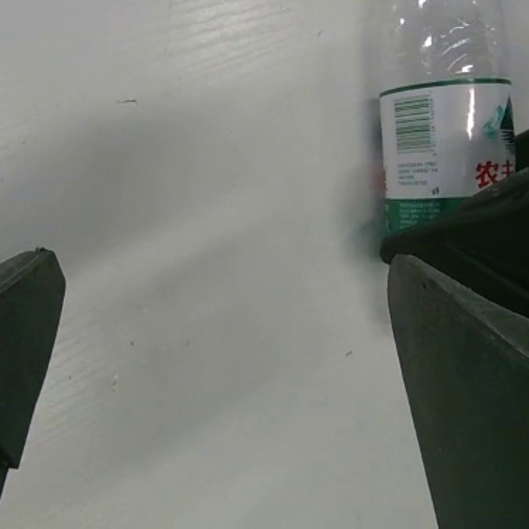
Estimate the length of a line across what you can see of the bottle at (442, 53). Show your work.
True size ≈ 5.9 cm
Edges: (383, 57), (506, 50)
Apparent size = √((506 - 383)² + (57 - 50)²) = 123 px
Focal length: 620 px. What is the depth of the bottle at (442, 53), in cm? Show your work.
Distance from the camera = focal length · true size / apparent size = 620 · 5.9 / 123 = 29.7 cm
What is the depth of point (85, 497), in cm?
25.0
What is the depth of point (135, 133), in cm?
26.2
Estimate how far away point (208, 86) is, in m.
0.279
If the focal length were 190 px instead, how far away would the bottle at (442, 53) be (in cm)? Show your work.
Distance from the camera = focal length · true size / apparent size = 190 · 5.9 / 123 = 9.1 cm
